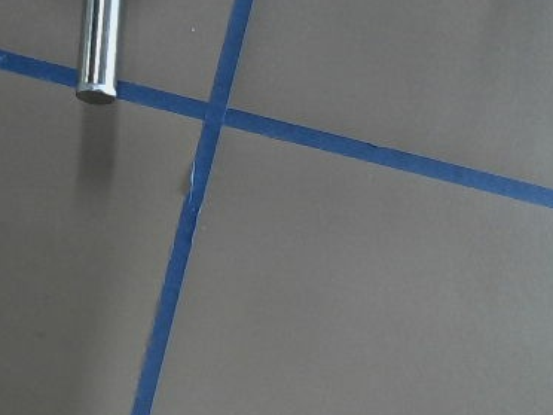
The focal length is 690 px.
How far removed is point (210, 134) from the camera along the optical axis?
37.3 centimetres

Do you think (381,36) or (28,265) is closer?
(28,265)

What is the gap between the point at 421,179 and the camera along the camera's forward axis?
384mm

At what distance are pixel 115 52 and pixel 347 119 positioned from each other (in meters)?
0.13

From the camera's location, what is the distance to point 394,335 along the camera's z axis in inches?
14.79

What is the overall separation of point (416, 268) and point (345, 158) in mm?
71

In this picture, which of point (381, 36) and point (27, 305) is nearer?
point (27, 305)

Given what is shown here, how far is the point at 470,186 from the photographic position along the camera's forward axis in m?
0.39

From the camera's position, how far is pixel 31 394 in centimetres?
35.1

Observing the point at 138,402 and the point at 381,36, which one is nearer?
the point at 138,402

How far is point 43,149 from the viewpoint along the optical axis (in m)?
0.36

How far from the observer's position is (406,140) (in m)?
0.38

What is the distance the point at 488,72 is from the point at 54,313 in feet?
0.89

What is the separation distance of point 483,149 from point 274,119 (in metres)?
0.12

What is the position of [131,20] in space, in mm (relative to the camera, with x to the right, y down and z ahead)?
(-78, -100, 372)

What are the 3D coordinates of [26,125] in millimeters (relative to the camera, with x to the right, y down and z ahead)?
(-133, -44, 362)

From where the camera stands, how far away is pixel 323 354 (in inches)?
14.59

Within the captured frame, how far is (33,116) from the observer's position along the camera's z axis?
1.190 feet

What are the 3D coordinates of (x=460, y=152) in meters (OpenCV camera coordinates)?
(0.100, -0.030, 0.387)

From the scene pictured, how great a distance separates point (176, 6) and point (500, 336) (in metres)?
0.25

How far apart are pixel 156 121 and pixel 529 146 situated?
20.5 centimetres
